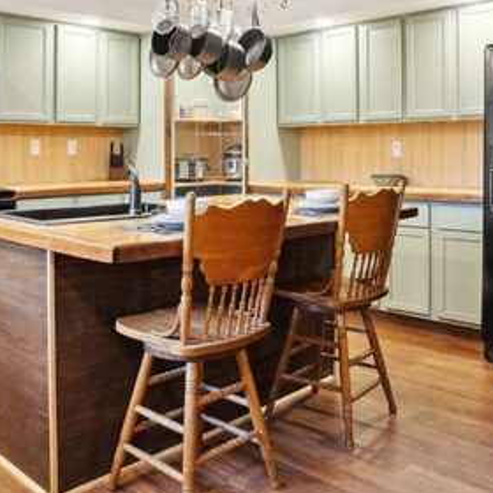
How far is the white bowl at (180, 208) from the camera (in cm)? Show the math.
Edge pixels: (165, 210), (210, 203)
Physical size ≈ 16.5 cm
Apparent size = sqrt((210 - 165)^2 + (210 - 203)^2) = 46 px
Focal length ≈ 640 px
Depth = focal length * physical size / apparent size = 640 * 16.5 / 46 = 229.6 cm
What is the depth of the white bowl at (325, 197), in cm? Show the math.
Edge pixels: (304, 197), (340, 197)
Physical size ≈ 15.7 cm
Apparent size = 340 - 304 = 36 px
Depth = focal length * physical size / apparent size = 640 * 15.7 / 36 = 279.1 cm
